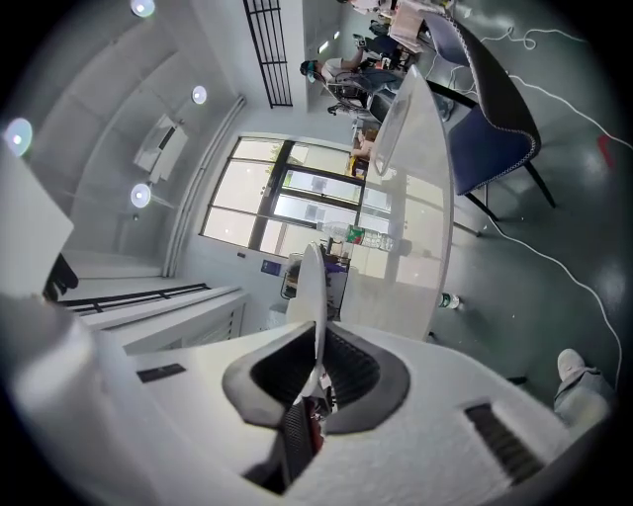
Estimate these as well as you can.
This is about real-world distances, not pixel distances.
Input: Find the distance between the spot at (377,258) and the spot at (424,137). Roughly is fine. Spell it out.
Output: forty-two centimetres
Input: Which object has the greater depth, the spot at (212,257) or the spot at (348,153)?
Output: the spot at (348,153)
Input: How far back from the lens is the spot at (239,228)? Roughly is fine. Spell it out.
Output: three hundred eighty-four centimetres
